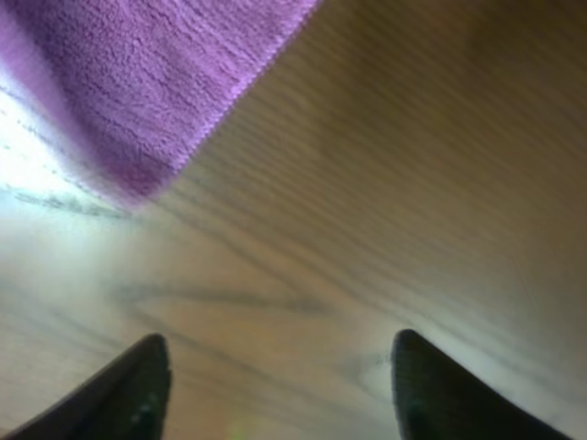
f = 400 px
Sideways, where's the purple cloth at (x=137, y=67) compared to the fingertips?
52mm left
how far do the fingers have to go forward to get to the purple cloth
87mm
Looking through the wrist camera, do I go up or down to face the purple cloth head-on?
up
